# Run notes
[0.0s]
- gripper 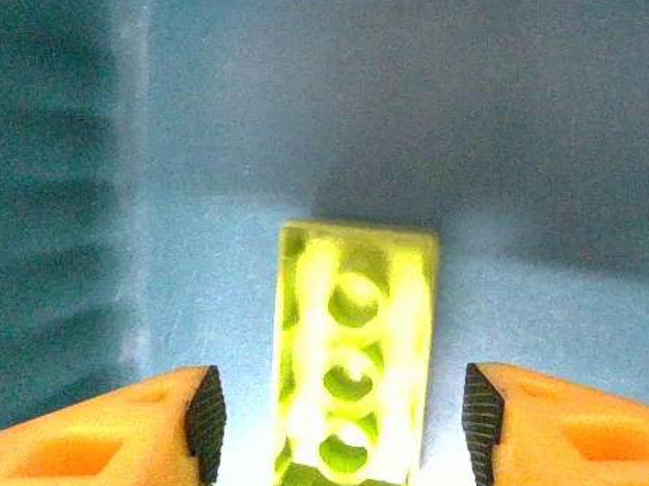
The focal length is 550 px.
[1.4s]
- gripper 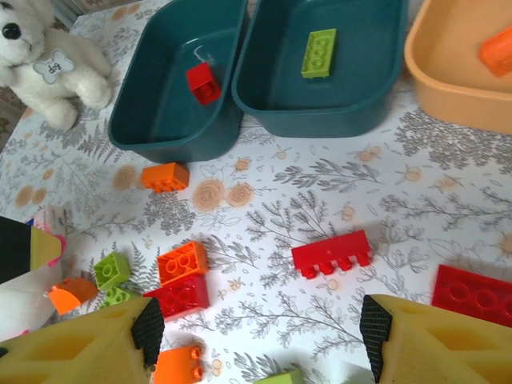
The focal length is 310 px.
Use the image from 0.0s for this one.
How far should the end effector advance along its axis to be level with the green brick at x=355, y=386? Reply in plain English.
Around 16 mm to go.
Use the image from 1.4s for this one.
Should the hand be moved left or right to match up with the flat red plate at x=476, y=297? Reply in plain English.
I'd say right.
